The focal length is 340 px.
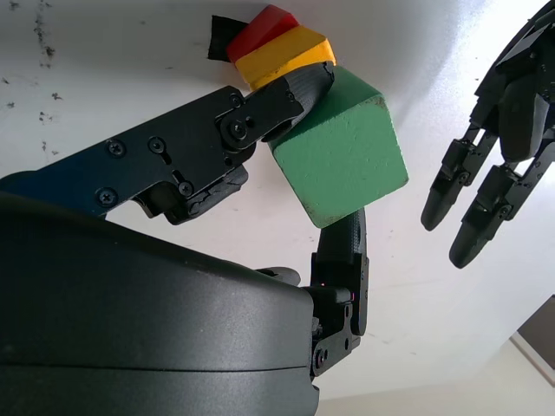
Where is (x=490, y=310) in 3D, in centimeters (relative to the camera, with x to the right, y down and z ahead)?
(36.2, 17.9, 59.5)

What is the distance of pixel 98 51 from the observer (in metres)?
0.23

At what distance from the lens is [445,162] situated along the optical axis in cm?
26.3

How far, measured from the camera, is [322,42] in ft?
0.56

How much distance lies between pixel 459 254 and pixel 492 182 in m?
0.06

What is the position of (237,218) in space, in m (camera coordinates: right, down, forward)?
(-0.048, 0.010, 0.344)

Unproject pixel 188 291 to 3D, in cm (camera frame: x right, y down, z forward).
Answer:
(-1.8, 1.5, 6.3)

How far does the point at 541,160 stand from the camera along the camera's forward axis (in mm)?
211

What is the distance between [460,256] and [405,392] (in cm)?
60.4

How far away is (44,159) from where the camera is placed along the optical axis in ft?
0.86

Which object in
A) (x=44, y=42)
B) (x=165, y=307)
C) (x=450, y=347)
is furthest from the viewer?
(x=450, y=347)

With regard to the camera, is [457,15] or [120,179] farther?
[457,15]

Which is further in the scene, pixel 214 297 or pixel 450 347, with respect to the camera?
pixel 450 347

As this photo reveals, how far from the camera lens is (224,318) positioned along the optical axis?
2.71 inches

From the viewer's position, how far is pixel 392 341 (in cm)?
57.0

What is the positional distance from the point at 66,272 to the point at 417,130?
33.8cm

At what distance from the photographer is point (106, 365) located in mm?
52

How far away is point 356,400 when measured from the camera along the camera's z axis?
26.82 inches

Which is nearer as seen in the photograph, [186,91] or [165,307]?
[165,307]

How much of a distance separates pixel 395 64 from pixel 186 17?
17.1 cm

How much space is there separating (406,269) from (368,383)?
31.2 cm

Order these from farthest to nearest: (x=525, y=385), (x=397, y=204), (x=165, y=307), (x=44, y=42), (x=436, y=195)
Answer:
1. (x=525, y=385)
2. (x=397, y=204)
3. (x=436, y=195)
4. (x=44, y=42)
5. (x=165, y=307)

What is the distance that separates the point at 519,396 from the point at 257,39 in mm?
963
